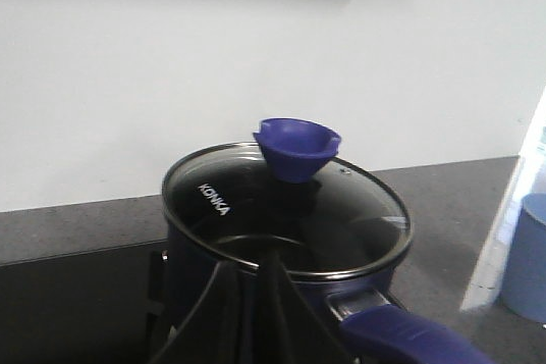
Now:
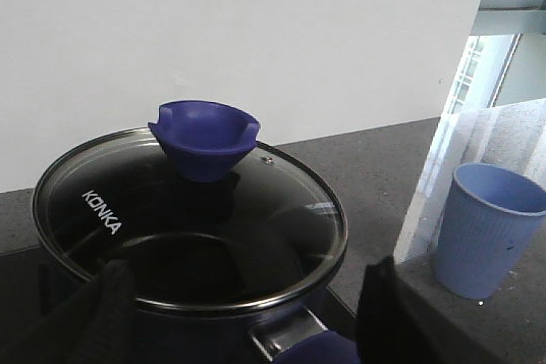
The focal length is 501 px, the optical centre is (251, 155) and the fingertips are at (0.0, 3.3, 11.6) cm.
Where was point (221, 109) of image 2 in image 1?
[310, 126]
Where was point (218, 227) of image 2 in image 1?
[302, 221]
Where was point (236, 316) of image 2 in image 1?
[315, 282]
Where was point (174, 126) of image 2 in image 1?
[273, 136]
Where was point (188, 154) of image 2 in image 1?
[284, 156]
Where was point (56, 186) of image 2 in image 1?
[178, 180]
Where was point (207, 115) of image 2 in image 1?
[298, 129]
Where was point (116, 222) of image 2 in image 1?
[225, 207]
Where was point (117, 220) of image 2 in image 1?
[226, 205]
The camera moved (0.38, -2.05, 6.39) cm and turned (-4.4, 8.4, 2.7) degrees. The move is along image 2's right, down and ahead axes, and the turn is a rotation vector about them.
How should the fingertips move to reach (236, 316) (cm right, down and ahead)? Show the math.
Same point in image 1: (315, 282)
Lens distortion: small
Corrected for the turn = (315, 282) rotated by (4.4, -8.4, -2.7) degrees = (246, 239)
Shift in y = 239 - 316 = -77 px
Pixels from centre = 239 - 155 = 84 px
Depth = (focal length × move down - pixels from centre × move ahead) / shift = (501 × (-2.05) - 84 × 6.39) / (-77) = (-1027.05 - 536.76) / (-77) = -1563.81 / (-77) = 20.3 cm
Right of the camera = (x - centre x) × depth / focal length = (236 - 251) × 20.3 / 501 = -0.6 cm
Down from the camera = (y - centre y) × depth / focal length = (316 - 155) × 20.3 / 501 = 6.5 cm
Offset = (right, down, depth) - fingertips = (-0.6, 6.5, 20.3) - (0.0, 3.3, 11.6) = (-0.6, 3.2, 8.7) cm
If I closed now, would that point be between the fingertips? no
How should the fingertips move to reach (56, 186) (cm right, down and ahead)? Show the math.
Same point in image 1: (178, 180)
Lens distortion: small
Corrected for the turn = (178, 180) rotated by (4.4, -8.4, -2.7) degrees = (101, 147)
Shift in x = 101 - 56 = 45 px
Pixels from centre = 101 - 251 = -150 px
Depth = (focal length × move right - pixels from centre × move ahead) / shift = (501 × 0.38 - (-150) × 6.39) / 45 = (190.38 - (-958.5)) / 45 = 1148.88 / 45 = 25.5 cm
Right of the camera = (x - centre x) × depth / focal length = (56 - 251) × 25.5 / 501 = -9.9 cm
Down from the camera = (y - centre y) × depth / focal length = (186 - 155) × 25.5 / 501 = 1.6 cm
Offset = (right, down, depth) - fingertips = (-9.9, 1.6, 25.5) - (0.0, 3.3, 11.6) = (-9.9, -1.7, 13.9) cm
If I closed now, would that point be between the fingertips? no
